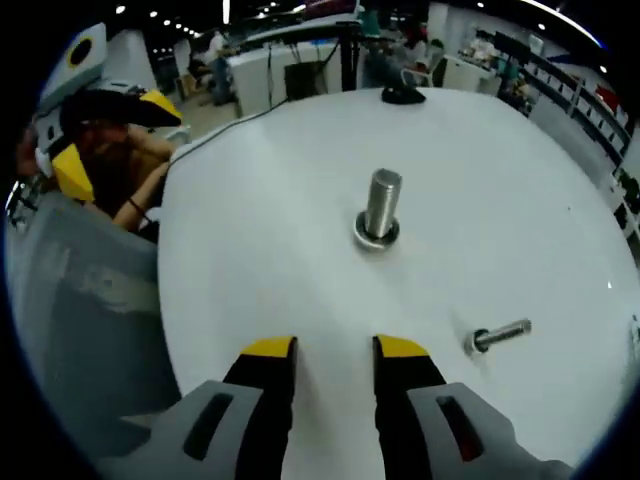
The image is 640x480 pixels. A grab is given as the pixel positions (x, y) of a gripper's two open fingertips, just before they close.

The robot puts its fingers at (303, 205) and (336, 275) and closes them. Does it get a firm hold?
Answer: No

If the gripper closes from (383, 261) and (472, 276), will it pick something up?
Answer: No

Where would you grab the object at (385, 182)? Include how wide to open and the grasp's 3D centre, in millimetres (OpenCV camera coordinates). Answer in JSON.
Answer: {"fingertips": [[352, 206], [407, 216]], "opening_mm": 39, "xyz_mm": [37, -23, 141]}

